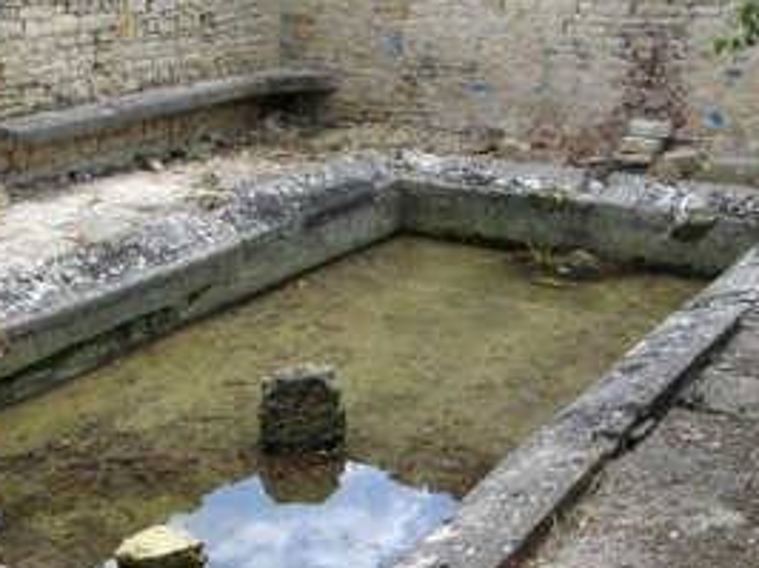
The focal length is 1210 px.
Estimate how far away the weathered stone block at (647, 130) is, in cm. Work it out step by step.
Edge pixels: (628, 125), (673, 131)
True size ≈ 35.3 cm
Size in the image = √((673 − 628)² + (131 − 125)²) = 45 px
Depth = focal length × true size / size in the image = 1210 × 35.3 / 45 = 949.2 cm
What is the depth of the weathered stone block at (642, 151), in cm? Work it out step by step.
Edge pixels: (615, 150), (661, 152)
True size ≈ 35.3 cm
Size in the image = √((661 − 615)² + (152 − 150)²) = 46 px
Depth = focal length × true size / size in the image = 1210 × 35.3 / 46 = 928.5 cm
